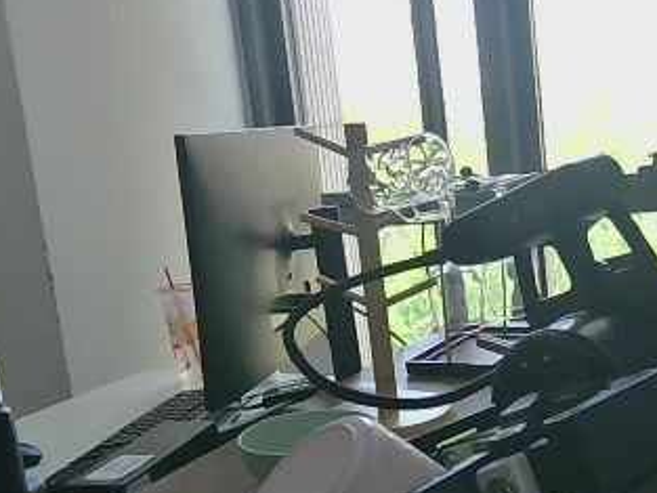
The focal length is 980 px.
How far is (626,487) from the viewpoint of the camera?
0.945 feet

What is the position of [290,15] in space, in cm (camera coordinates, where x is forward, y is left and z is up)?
(347.8, 12.6, 80.1)

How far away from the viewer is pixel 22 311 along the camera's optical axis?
265.1 centimetres

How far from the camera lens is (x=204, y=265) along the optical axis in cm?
114.4

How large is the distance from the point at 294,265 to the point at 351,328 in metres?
0.121

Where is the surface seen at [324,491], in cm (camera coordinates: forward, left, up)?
(28.5, 0.1, -7.2)

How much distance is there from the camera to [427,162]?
105.9 centimetres

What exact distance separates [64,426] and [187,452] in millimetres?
470

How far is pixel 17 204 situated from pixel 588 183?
2388 millimetres

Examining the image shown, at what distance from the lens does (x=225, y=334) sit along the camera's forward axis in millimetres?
1185

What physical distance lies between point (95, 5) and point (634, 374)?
8.802ft

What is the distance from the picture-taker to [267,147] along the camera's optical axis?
1341 mm

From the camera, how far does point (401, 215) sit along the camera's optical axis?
3.531ft

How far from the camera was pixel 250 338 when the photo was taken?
49.11 inches

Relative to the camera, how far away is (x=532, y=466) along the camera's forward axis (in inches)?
11.49

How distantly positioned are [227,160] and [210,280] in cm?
15.9

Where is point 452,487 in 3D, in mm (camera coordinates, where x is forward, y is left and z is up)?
(288, -37, -72)
